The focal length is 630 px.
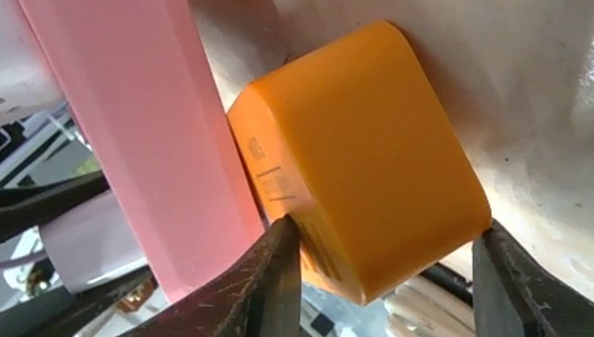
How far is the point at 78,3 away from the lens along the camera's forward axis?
0.401ft

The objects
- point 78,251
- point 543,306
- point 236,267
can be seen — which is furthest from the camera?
point 78,251

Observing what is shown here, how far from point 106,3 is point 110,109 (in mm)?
22

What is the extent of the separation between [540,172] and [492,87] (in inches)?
0.98

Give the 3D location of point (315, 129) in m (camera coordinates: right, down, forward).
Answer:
(0.004, -0.007, 0.115)

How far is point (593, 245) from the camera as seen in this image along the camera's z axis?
0.136 metres

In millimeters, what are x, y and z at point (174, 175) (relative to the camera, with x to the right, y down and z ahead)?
(-26, 1, 149)

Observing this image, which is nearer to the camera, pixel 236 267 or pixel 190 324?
pixel 190 324

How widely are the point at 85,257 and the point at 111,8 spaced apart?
4.47 inches

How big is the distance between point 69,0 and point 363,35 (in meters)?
0.054

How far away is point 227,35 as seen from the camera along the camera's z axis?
21.2 cm

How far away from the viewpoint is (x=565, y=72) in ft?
0.310

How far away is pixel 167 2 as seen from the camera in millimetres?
127

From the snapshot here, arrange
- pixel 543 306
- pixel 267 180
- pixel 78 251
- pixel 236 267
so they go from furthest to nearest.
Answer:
1. pixel 78 251
2. pixel 267 180
3. pixel 236 267
4. pixel 543 306

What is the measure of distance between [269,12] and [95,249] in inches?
3.91

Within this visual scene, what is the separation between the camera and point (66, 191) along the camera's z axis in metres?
0.221

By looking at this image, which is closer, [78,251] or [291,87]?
[291,87]

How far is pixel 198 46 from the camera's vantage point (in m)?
0.136

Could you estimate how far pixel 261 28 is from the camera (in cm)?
18.3

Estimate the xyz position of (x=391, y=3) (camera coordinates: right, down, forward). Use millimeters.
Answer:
(18, -31, 119)

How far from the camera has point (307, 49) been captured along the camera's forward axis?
16.8 centimetres

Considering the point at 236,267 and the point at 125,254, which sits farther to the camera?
the point at 125,254

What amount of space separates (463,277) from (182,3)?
0.528ft
